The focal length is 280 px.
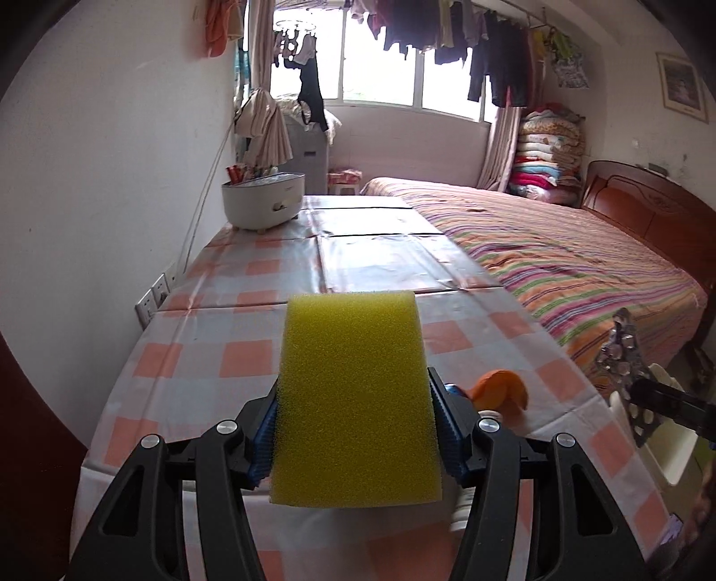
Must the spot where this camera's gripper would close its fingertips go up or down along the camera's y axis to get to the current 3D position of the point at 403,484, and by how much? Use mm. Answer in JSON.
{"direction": "down", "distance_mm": 29}

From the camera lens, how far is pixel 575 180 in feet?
6.01

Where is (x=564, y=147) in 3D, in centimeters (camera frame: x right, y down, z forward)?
(195.3, -147.8, 172.0)

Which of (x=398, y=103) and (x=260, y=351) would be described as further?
(x=398, y=103)

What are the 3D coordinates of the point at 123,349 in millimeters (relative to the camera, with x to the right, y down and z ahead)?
(-534, 105, 450)

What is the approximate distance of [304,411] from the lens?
0.10 meters

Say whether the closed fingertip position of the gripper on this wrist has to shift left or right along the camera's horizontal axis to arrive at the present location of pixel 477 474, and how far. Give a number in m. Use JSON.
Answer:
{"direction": "right", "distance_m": 0.034}

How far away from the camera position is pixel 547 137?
70.87 inches

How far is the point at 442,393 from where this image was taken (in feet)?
0.32

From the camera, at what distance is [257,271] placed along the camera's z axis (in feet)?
1.44

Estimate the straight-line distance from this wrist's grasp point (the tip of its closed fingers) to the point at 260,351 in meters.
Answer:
0.19

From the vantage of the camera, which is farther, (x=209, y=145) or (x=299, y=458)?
(x=209, y=145)

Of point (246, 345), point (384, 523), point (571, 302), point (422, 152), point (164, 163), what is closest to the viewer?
point (384, 523)

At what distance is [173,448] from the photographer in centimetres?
6.7

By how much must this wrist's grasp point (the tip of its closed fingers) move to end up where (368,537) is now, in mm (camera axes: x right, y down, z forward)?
(7, 122, 3)

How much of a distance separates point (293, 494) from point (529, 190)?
2950 millimetres

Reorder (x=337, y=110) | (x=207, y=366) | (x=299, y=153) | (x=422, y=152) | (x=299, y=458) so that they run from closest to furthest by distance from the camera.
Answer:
(x=299, y=458), (x=207, y=366), (x=299, y=153), (x=337, y=110), (x=422, y=152)

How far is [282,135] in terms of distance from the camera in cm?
144.2

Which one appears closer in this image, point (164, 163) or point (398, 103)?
point (164, 163)

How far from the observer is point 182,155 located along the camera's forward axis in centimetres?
70.7

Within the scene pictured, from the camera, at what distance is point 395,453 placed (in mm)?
86

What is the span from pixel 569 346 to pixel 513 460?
38.1 cm

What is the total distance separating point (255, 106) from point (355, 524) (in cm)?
178.1

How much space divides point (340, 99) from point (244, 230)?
225.5 cm

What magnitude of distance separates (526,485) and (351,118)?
9.135 feet

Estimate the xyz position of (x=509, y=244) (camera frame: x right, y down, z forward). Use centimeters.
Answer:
(37.7, -14.8, 59.9)

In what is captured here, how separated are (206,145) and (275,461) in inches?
49.38
